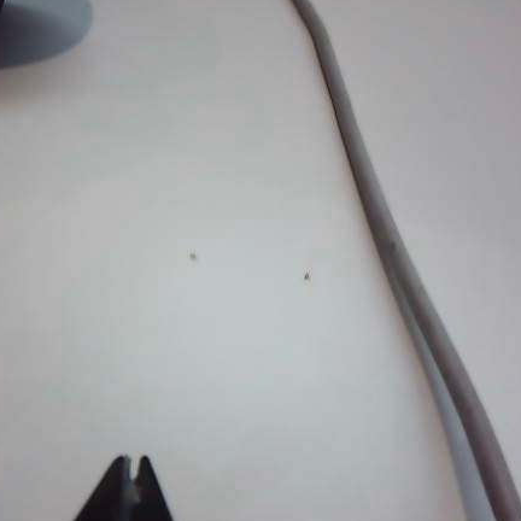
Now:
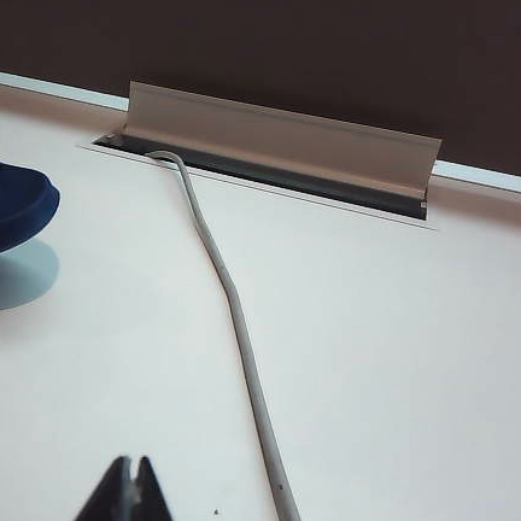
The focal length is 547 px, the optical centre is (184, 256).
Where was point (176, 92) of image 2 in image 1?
out of view
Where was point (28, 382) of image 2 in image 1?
[65, 145]
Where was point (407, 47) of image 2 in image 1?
out of view
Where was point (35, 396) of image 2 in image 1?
[75, 160]
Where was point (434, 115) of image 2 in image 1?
out of view
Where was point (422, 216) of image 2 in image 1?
out of view
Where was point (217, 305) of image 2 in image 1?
[298, 46]
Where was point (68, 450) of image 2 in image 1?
[118, 218]
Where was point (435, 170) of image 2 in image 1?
out of view
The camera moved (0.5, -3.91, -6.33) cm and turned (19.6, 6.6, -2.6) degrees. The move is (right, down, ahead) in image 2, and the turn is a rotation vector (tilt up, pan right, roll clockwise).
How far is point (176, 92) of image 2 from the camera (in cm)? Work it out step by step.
In image 1: out of view, so can't triangulate
Depth ~ 67.0 cm
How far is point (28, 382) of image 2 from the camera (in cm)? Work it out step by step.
In image 1: (65, 145)
Lens distortion: small
With the camera's turn undone = (65, 145) rotated by (-19.6, -6.6, 2.6) degrees = (-1, 327)
Disparity in y = 327 - 382 = -55 px
Pixels from centre = 327 - 256 = 71 px
Depth = (focal length * move down - pixels from centre * move ahead) / disparity = (547 * (-3.91) - 71 * (-6.33)) / (-55) = (-2138.77 - (-449.43)) / (-55) = -1689.34 / (-55) = 30.7 cm
